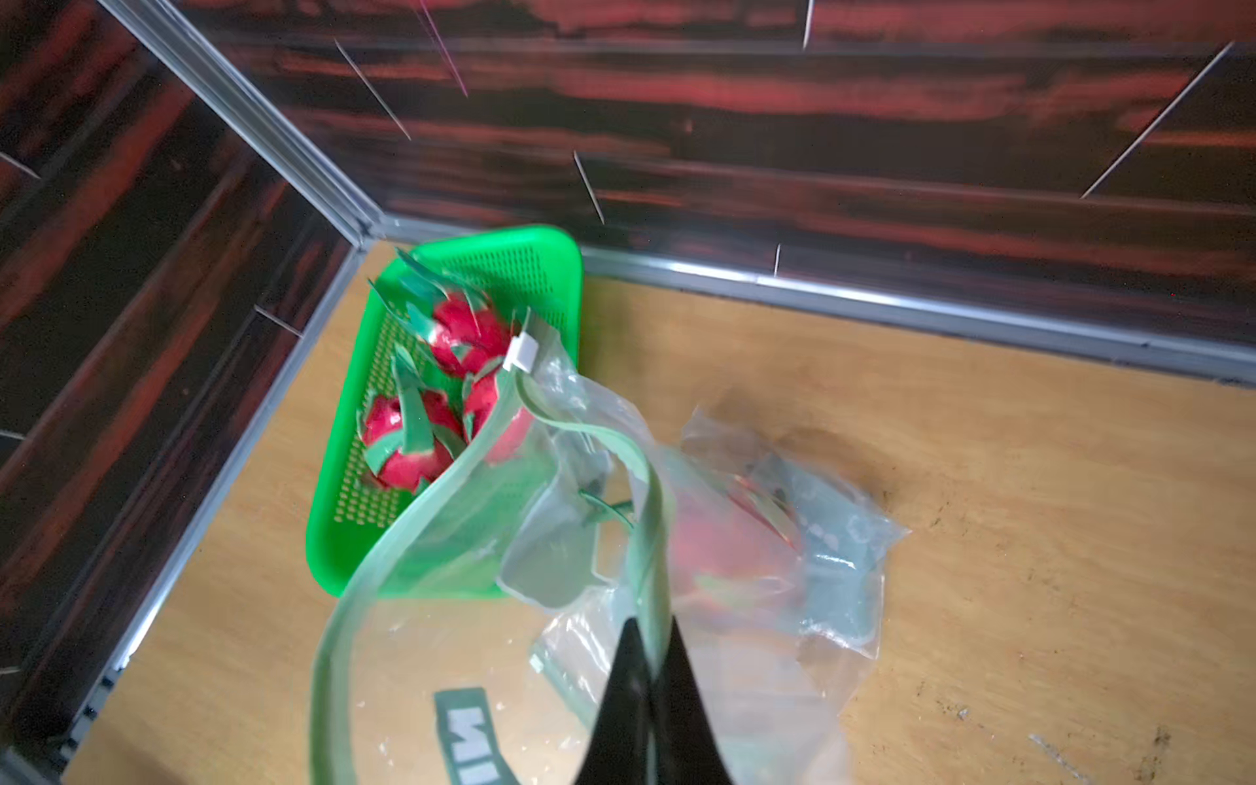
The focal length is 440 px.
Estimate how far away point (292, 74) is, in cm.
50.7
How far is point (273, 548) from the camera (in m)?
0.542
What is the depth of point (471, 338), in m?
0.484
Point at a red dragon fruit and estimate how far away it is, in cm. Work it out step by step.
Position in the image: (412, 429)
Opposite edges: (386, 487), (433, 390)
Size in pixels = √((433 - 386)² + (487 - 390)²) = 108 px
Actual size ≈ 10.5 cm
Distance = focal length · actual size / size in pixels = 440 · 10.5 / 108 = 42.8 cm
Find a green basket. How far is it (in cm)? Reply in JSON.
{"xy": [525, 265], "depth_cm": 54.0}
